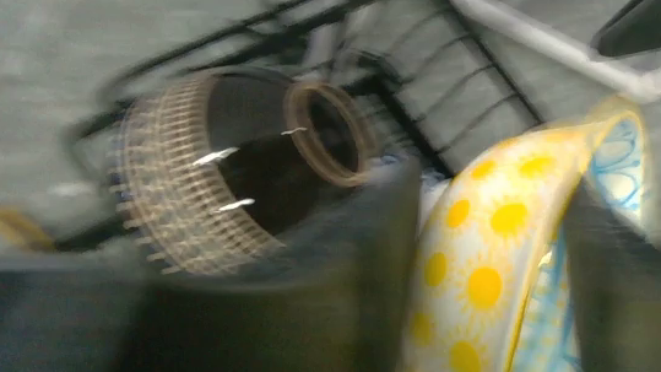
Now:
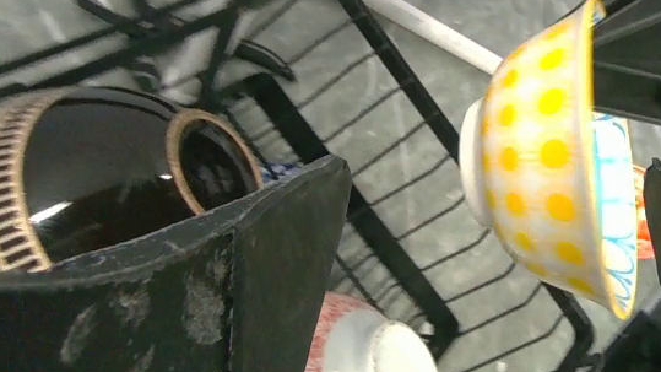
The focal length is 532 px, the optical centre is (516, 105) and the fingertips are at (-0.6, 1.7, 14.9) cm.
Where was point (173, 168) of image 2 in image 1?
[292, 123]
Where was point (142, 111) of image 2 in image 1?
[270, 83]
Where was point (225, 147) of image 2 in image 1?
[332, 113]
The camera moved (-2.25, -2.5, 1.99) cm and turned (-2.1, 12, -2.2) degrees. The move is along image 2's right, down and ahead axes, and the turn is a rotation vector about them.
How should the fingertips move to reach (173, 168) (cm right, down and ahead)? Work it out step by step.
Match in image 1: (292, 123)
Lens distortion: small
Without the rotation = (292, 123) rotated by (2.1, -12, 2.2) degrees = (146, 92)
Disparity in y = 92 - 168 = -76 px
Pixels from centre = 92 - 105 = -13 px
Depth = (focal length * move down - pixels from centre * move ahead) / disparity = (532 * (-2.5) - (-13) * 1.99) / (-76) = (-1330 - (-25.87)) / (-76) = -1304.13 / (-76) = 17.2 cm
Right of the camera ≈ -11.3 cm
Down from the camera ≈ 2.1 cm
From the fingertips = (right, down, depth) - fingertips = (-11.3, 2.1, 17.2) - (-0.6, 1.7, 14.9) = (-10.7, 0.4, 2.3) cm
Is that point where the fingertips would close? no
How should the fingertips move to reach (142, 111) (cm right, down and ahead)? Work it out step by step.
Match in image 1: (270, 83)
Lens distortion: small
Without the rotation = (270, 83) rotated by (2.1, -12, 2.2) degrees = (118, 46)
Disparity in y = 46 - 111 = -65 px
Pixels from centre = 46 - 105 = -59 px
Depth = (focal length * move down - pixels from centre * move ahead) / disparity = (532 * (-2.5) - (-59) * 1.99) / (-65) = (-1330 - (-117.41)) / (-65) = -1212.59 / (-65) = 18.7 cm
Right of the camera = (x - centre x) * depth / focal length = (142 - 516) * 18.7 / 532 = -13.1 cm
Down from the camera = (y - centre y) * depth / focal length = (111 - 105) * 18.7 / 532 = 0.2 cm
From the fingertips = (right, down, depth) - fingertips = (-13.1, 0.2, 18.7) - (-0.6, 1.7, 14.9) = (-12.5, -1.5, 3.8) cm
Is that point where the fingertips would close? no
